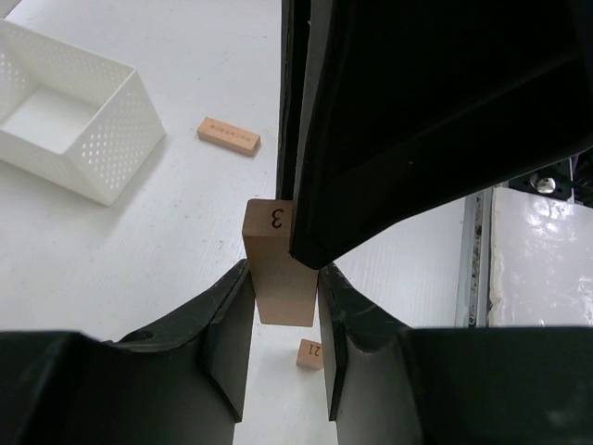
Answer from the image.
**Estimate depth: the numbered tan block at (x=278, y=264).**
12.3 cm

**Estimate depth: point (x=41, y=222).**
39.8 cm

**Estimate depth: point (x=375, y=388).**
4.1 cm

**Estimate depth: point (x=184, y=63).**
50.8 cm

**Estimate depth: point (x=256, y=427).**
32.3 cm

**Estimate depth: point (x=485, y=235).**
42.6 cm

